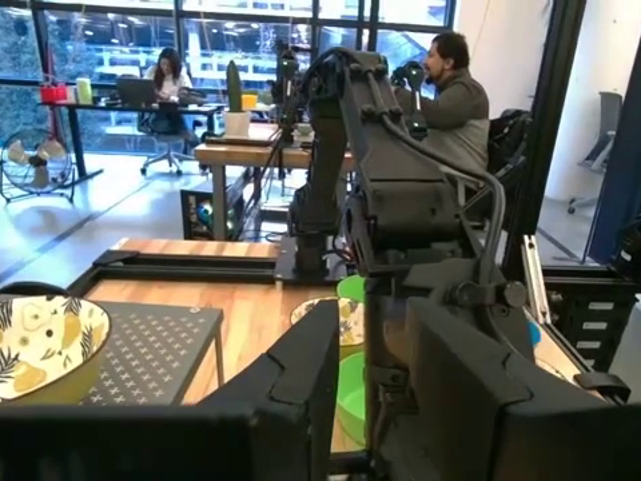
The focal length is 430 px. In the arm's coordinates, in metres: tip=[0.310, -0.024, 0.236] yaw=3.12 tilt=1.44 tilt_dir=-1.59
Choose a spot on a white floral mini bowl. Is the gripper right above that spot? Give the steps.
White floral mini bowl: pixel (11, 352)
Spot straight below the gripper: below the image
Error right in the image ≈ -0.242 m
Error up in the image ≈ 0.146 m
Image right, in the arm's axes = (cos(yaw), sin(yaw)) = (cos(3.12), sin(3.12)) = (-1.000, 0.022)
Image up, in the arm's axes = (-sin(yaw), cos(yaw)) = (-0.022, -1.000)
Move = error right × image right + error up × image up = -0.242 × (-1.000, 0.022) + 0.146 × (-0.022, -1.000) = (0.239, -0.151) m
Target = tip + move = (0.310, -0.024) + (0.239, -0.151) = (0.549, -0.175) m
Distance to move = √(0.239² + (-0.151)²) = 0.283 m
Lined up (within 0.02 m)? 0.283 ≥ 0.02, so no
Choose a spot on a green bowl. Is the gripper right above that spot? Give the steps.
Green bowl: pixel (350, 385)
Spot straight below the gripper: below the image
Error right in the image ≈ 0.004 m
Error up in the image ≈ 0.285 m
Image right, in the arm's axes = (cos(yaw), sin(yaw)) = (cos(3.12), sin(3.12)) = (-1.000, 0.022)
Image up, in the arm's axes = (-sin(yaw), cos(yaw)) = (-0.022, -1.000)
Move = error right × image right + error up × image up = 0.004 × (-1.000, 0.022) + 0.285 × (-0.022, -1.000) = (-0.010, -0.285) m
Target = tip + move = (0.310, -0.024) + (-0.010, -0.285) = (0.300, -0.309) m
Distance to move = √((-0.010)² + (-0.285)²) = 0.285 m
Lined up (within 0.02 m)? 0.285 ≥ 0.02, so no
